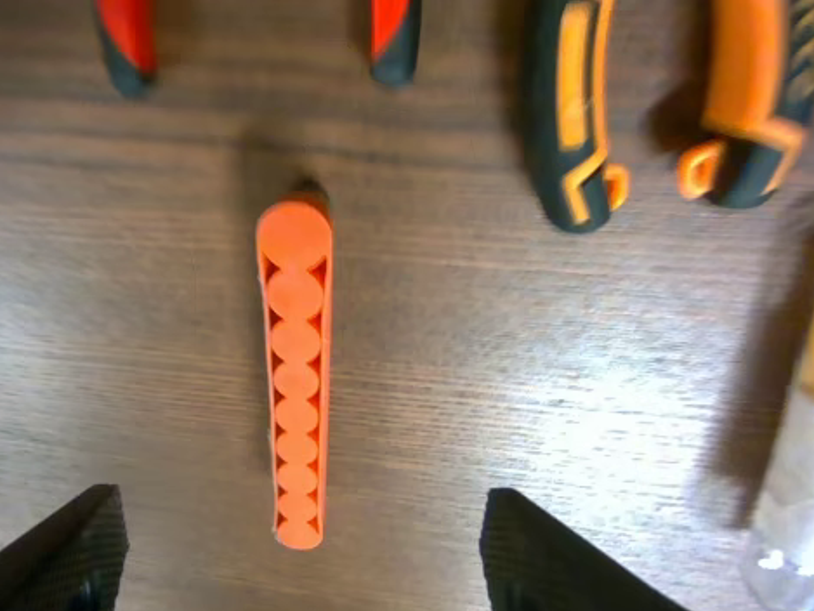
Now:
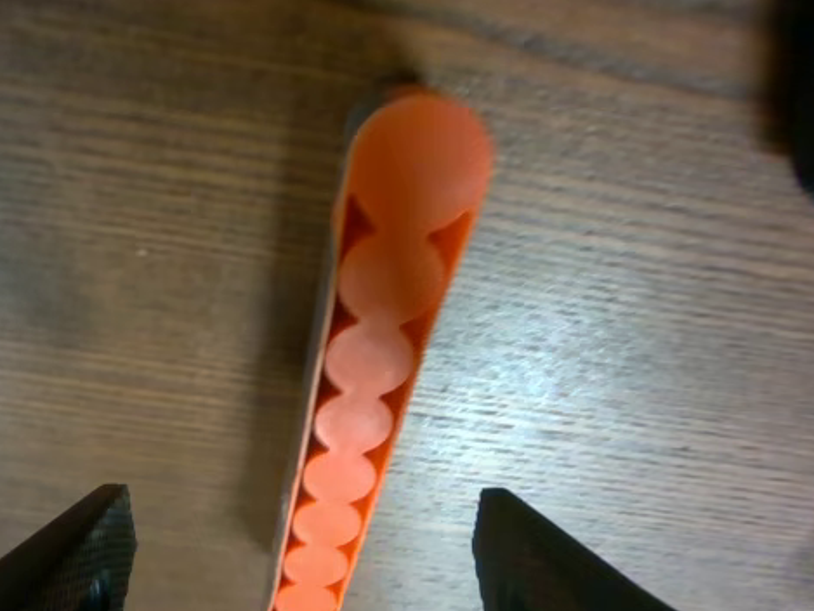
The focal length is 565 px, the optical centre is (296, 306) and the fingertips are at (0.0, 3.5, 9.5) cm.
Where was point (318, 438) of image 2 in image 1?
[277, 390]
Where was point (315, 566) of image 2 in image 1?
[295, 479]
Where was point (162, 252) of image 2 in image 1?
[193, 290]
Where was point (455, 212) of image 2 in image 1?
[317, 257]
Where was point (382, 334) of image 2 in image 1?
[296, 325]
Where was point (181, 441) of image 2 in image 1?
[219, 406]
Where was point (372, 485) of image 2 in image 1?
[316, 421]
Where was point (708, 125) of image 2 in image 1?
[492, 187]
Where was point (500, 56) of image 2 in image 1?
[356, 164]
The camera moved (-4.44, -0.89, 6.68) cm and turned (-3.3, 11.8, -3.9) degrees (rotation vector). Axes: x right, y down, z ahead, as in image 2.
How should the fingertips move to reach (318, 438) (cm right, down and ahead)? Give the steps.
In image 1: (277, 390)
Lens distortion: small
Corrected for the turn = (277, 390) rotated by (3.3, -11.8, 3.9) degrees = (154, 353)
Disparity in x = 154 − 318 = -164 px
Pixels from centre = 154 − 296 = -142 px
Depth = (focal length × move right − pixels from centre × move ahead) / disparity = (565 × (-4.44) − (-142) × 6.68) / (-164) = (-2508.6 − (-948.56)) / (-164) = -1560.04 / (-164) = 9.5 cm
Right of the camera = (x − centre x) × depth / focal length = (318 − 296) × 9.5 / 565 = 0.4 cm
Down from the camera = (y − centre y) × depth / focal length = (438 − 306) × 9.5 / 565 = 2.2 cm
Offset = (right, down, depth) − fingertips = (0.4, 2.2, 9.5) − (0.0, 3.5, 9.5) = (0.4, -1.3, 0.0) cm
Between the fingers? maybe
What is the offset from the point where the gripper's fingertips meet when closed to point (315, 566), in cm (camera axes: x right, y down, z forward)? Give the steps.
In image 1: (295, 479)
Lens distortion: small
Corrected for the turn = (295, 479) rotated by (3.3, -11.8, 3.9) degrees = (167, 443)
Disparity in x = 167 − 315 = -148 px
Pixels from centre = 167 − 296 = -129 px
Depth = (focal length × move right − pixels from centre × move ahead) / disparity = (565 × (-4.44) − (-129) × 6.68) / (-148) = (-2508.6 − (-861.72)) / (-148) = -1646.88 / (-148) = 11.1 cm
Right of the camera = (x − centre x) × depth / focal length = (315 − 296) × 11.1 / 565 = 0.4 cm
Down from the camera = (y − centre y) × depth / focal length = (566 − 306) × 11.1 / 565 = 5.1 cm
Offset = (right, down, depth) − fingertips = (0.4, 5.1, 11.1) − (0.0, 3.5, 9.5) = (0.4, 1.6, 1.6) cm
Between the fingers? no
